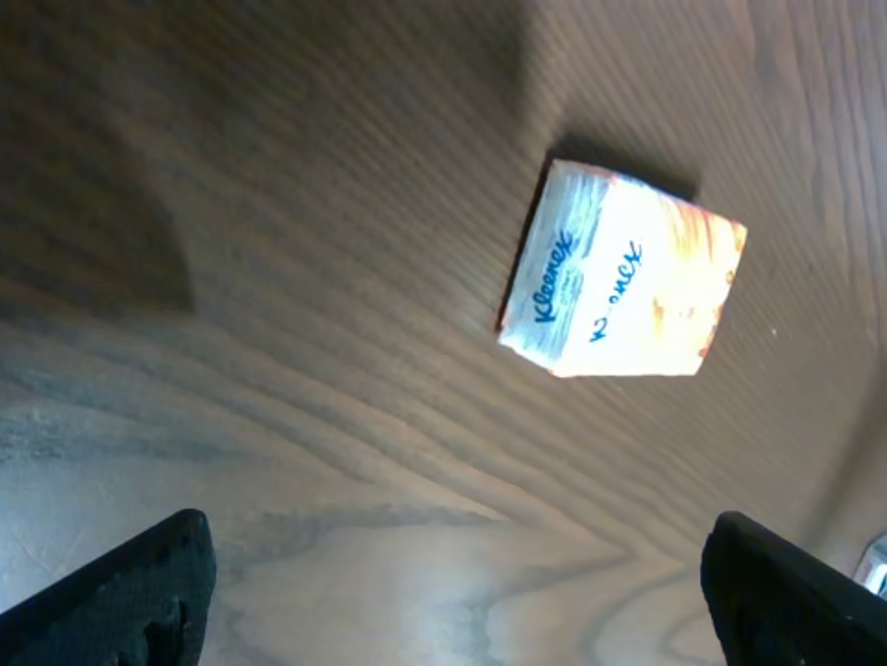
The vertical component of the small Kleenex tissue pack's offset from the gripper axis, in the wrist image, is 22 millimeters up.
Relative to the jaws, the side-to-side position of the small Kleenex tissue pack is 45 millimeters right.
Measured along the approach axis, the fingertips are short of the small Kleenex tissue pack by 76 millimeters.
